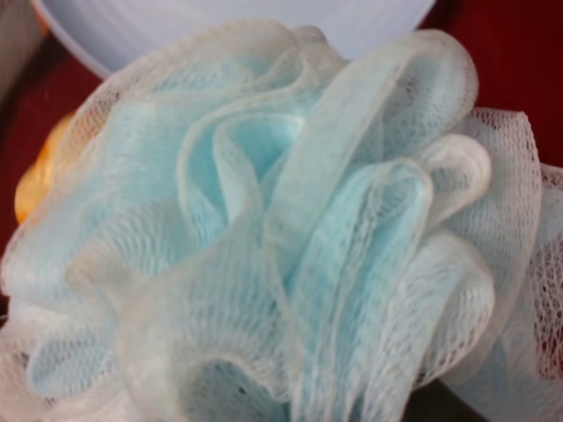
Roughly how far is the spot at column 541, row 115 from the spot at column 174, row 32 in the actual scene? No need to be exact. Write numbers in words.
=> eight inches
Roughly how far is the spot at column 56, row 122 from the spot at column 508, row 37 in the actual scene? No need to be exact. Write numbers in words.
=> ten inches
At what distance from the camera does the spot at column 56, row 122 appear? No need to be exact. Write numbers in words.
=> twelve inches
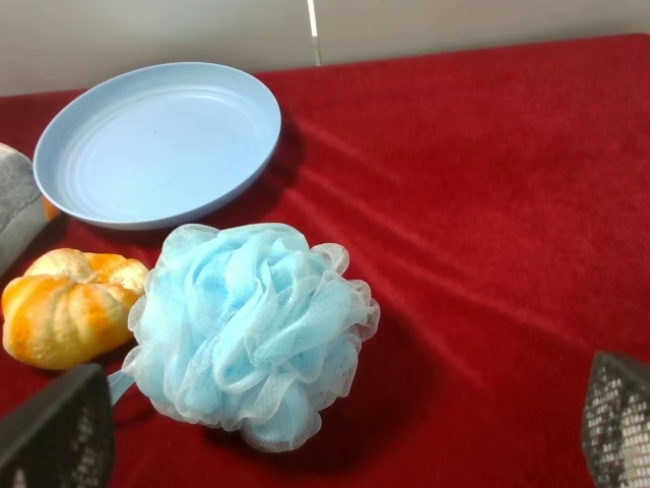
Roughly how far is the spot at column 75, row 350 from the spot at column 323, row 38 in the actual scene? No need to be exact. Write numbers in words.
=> seventeen inches
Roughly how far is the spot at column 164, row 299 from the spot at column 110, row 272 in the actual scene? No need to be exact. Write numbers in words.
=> six inches
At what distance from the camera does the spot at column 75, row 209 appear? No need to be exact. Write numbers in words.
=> twenty-one inches
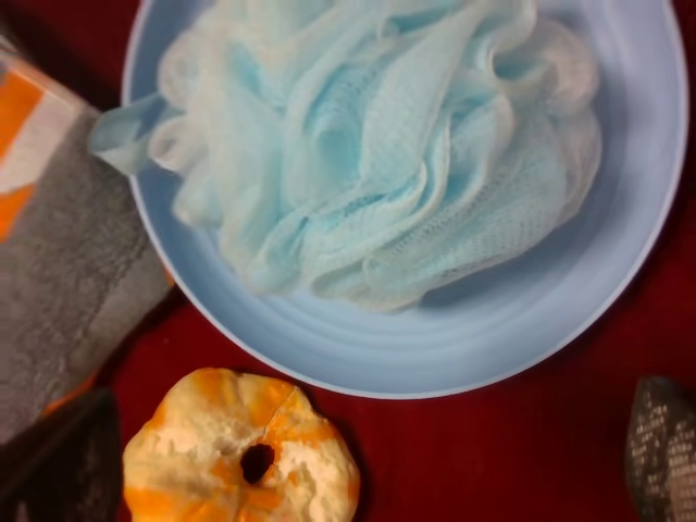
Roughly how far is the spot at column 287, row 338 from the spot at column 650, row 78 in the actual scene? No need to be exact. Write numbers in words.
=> seven inches
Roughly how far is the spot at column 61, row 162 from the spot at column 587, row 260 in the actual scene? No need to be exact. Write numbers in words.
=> nine inches
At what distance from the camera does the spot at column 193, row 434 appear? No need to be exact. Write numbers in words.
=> twelve inches
